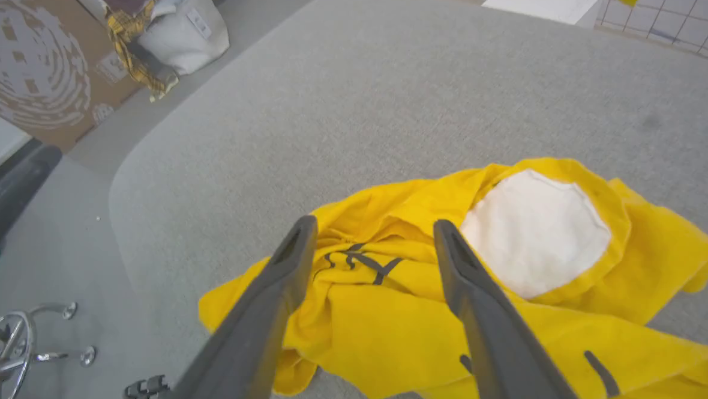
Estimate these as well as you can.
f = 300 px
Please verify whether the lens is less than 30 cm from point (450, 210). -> yes
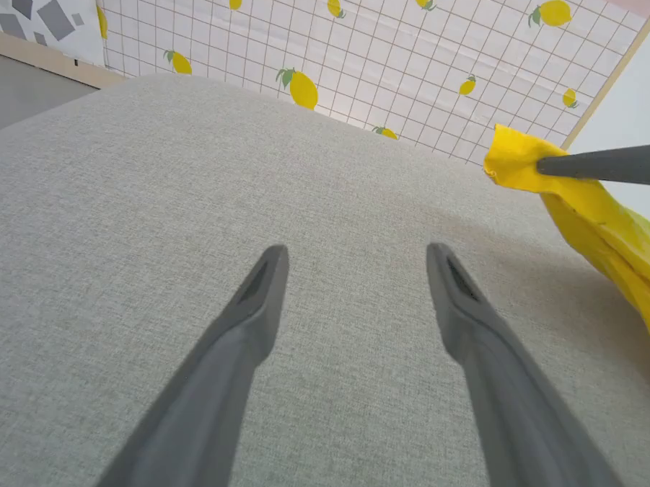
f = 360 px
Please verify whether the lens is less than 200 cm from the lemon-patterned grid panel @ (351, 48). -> yes
